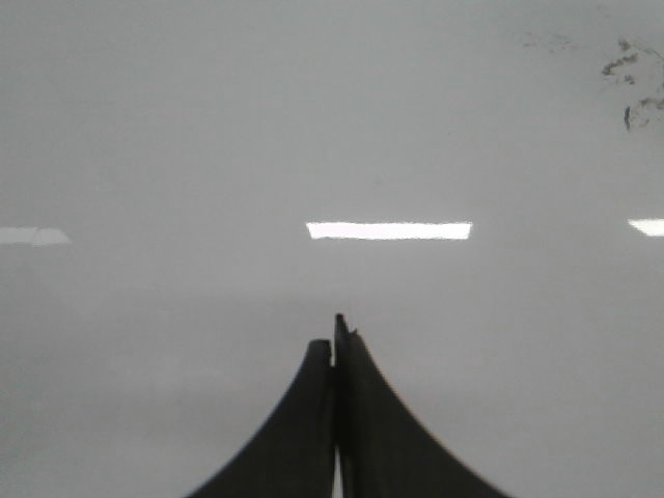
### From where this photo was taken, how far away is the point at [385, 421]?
About 3.1 in

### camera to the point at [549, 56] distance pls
About 12.8 in

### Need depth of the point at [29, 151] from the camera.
About 13.0 in

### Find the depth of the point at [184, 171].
About 12.9 in

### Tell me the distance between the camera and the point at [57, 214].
About 13.0 in

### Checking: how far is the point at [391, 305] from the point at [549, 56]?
About 7.3 in

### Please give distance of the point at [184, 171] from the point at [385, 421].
About 10.9 in

